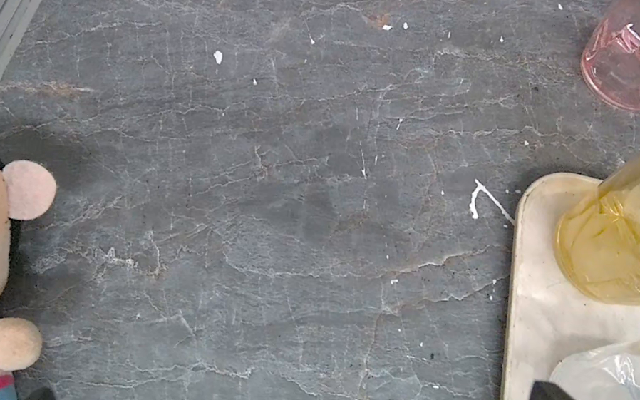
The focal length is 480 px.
Measured in 3D, the distance from point (269,46) to point (113,174) is 13.9 centimeters.
The estimated depth of point (269,46) from the camera is 34.4 centimeters.
The camera depth at point (404,80) is 34.3 centimeters.
From where the picture was taken, point (113,174) is about 31.3 centimeters away.
The segment joining point (194,254) and point (491,366) has a length of 18.9 centimeters.
The distance between the lens and point (491,366) is 29.7 centimeters.
From the lens, point (194,254) is about 30.3 centimeters away.
The direct distance between point (159,57) and point (404,80) works out to 18.0 centimeters.
